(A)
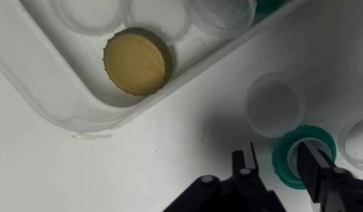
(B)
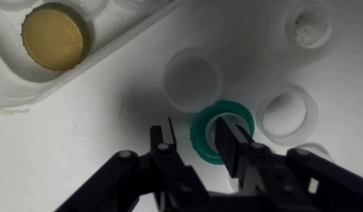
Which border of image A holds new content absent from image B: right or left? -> Left.
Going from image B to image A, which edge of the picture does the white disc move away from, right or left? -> Left.
